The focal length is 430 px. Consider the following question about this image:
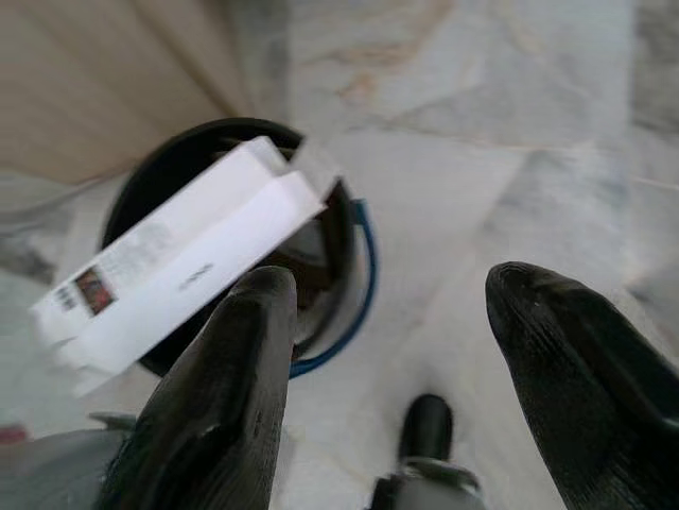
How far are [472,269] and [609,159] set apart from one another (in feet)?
0.883

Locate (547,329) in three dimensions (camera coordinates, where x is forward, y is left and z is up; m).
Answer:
(0.072, -0.035, -0.014)

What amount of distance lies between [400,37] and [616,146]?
408mm

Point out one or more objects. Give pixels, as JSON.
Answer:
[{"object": "bin", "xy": [337, 236]}]

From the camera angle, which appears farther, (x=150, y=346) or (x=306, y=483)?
(x=306, y=483)

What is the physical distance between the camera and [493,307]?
9.5 cm

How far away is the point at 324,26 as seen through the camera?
0.825 metres

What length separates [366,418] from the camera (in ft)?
2.112

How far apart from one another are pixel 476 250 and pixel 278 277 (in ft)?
2.032

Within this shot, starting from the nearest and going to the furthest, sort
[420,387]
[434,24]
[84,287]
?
[84,287], [420,387], [434,24]

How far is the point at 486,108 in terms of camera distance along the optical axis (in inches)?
27.83

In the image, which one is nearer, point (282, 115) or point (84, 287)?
point (84, 287)

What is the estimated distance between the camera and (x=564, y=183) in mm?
664

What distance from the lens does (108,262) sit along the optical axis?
0.443m

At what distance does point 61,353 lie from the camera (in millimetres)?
436

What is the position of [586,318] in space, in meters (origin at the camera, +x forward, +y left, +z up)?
(0.067, -0.039, -0.011)

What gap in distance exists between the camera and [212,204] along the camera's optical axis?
446 millimetres

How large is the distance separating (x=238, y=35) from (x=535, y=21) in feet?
1.778
